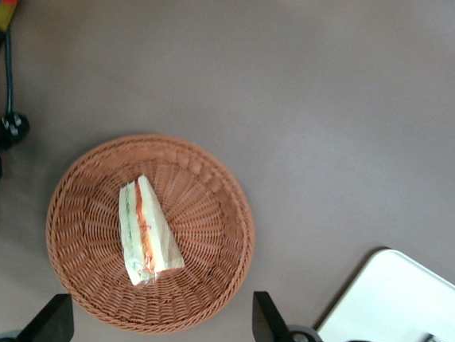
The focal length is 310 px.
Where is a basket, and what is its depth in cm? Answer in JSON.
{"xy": [89, 263], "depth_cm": 48.1}
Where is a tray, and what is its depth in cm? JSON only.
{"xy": [383, 311], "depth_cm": 51.8}
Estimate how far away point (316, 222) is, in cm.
49.1
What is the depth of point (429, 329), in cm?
52.6
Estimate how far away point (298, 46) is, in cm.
44.4
